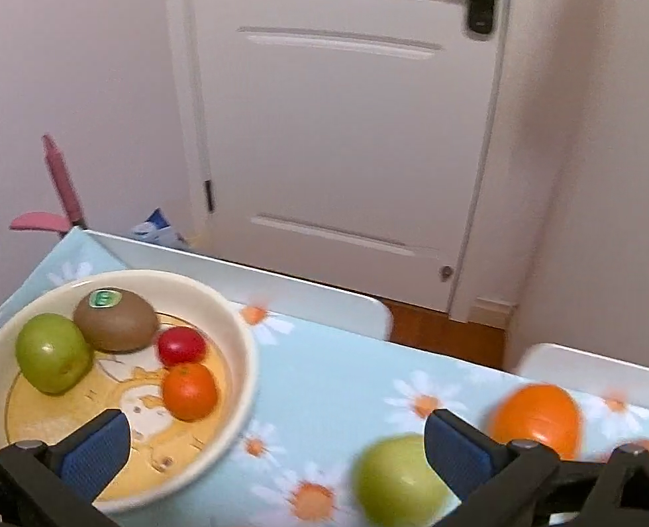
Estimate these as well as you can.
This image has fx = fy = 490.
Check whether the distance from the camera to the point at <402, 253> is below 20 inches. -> no
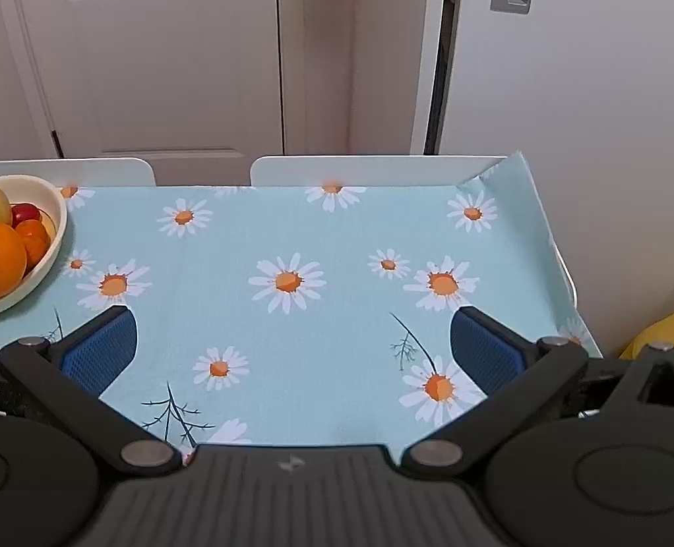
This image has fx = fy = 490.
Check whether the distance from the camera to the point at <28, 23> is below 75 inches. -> yes
